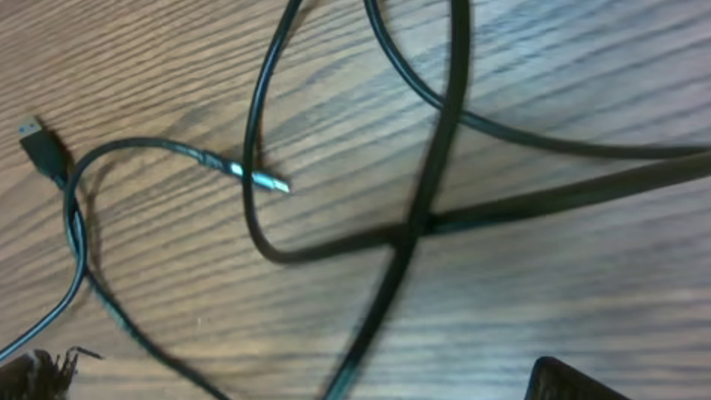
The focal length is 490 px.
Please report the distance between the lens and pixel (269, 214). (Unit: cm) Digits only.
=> 23.1
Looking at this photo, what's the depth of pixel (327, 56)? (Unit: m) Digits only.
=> 0.214
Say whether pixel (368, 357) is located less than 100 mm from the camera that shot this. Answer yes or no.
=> No
